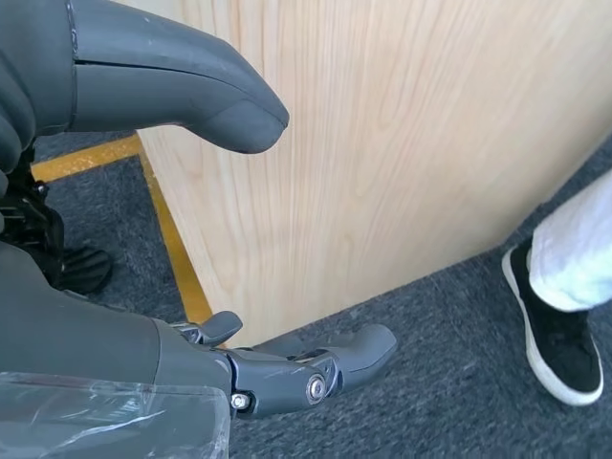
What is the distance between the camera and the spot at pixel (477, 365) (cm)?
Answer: about 78.2 cm
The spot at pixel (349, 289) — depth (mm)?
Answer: about 730 mm
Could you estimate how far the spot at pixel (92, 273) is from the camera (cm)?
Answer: about 82.1 cm
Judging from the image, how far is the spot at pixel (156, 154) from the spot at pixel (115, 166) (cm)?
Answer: about 81.9 cm
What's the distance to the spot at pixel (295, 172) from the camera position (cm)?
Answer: about 37.1 cm
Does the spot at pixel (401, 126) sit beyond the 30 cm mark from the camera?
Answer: yes
